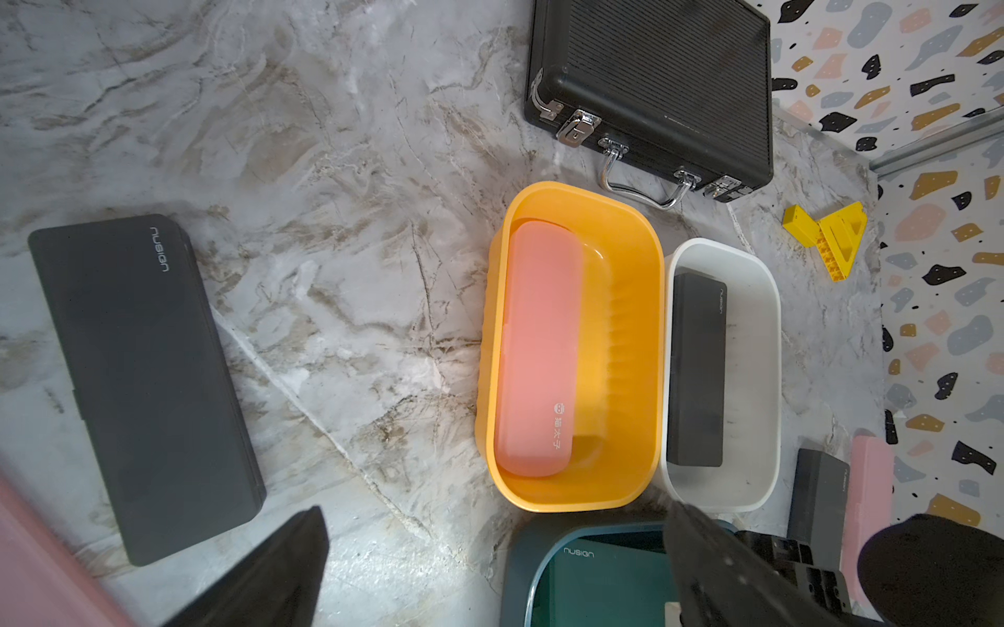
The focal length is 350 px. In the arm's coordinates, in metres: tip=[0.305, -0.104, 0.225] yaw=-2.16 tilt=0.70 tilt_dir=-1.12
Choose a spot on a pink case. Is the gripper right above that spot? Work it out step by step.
Pink case: at (535, 419)
Spot straight below the gripper: (395, 423)
Offset right in the picture ~ 0.115 m
Offset up in the picture ~ 0.001 m
Picture right, in the arm's axes = (cos(yaw), sin(yaw)) = (cos(-2.16), sin(-2.16)) = (-0.556, -0.831)
Picture up, in the arm's axes = (-sin(yaw), cos(yaw)) = (0.831, -0.556)
Move = offset right * picture right + offset up * picture up = 0.115 * (-0.556, -0.831) + 0.001 * (0.831, -0.556) = (-0.063, -0.096) m
Goal = tip + move = (0.305, -0.104) + (-0.063, -0.096) = (0.242, -0.200) m
Distance to move = sqrt((-0.063)**2 + (-0.096)**2) = 0.115 m
Lined up (within 0.02 m)? 0.115 >= 0.02, so no
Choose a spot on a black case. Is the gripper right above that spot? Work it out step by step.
Black case: at (664, 66)
Spot straight below the gripper: (395, 423)
Offset right in the picture ~ 0.239 m
Offset up in the picture ~ 0.322 m
Picture right, in the arm's axes = (cos(yaw), sin(yaw)) = (cos(-2.16), sin(-2.16)) = (-0.556, -0.831)
Picture up, in the arm's axes = (-sin(yaw), cos(yaw)) = (0.831, -0.556)
Move = offset right * picture right + offset up * picture up = 0.239 * (-0.556, -0.831) + 0.322 * (0.831, -0.556) = (0.135, -0.378) m
Goal = tip + move = (0.305, -0.104) + (0.135, -0.378) = (0.440, -0.482) m
Distance to move = sqrt(0.135**2 + (-0.378)**2) = 0.401 m
Lined up (within 0.02 m)? 0.401 >= 0.02, so no
